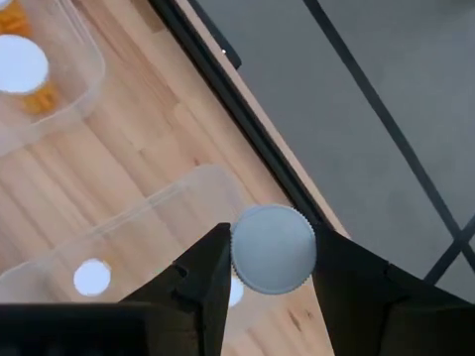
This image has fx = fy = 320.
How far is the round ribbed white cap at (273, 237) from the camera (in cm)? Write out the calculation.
Actual size: about 2.6 cm
Opposite edges: (273, 204), (273, 294)
Size in the image = 294 - 204 = 90 px
Depth = focal length * actual size / size in the image = 320 * 2.6 / 90 = 9.2 cm
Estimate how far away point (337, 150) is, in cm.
137.0
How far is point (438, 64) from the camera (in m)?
1.624
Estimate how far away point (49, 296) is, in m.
0.295
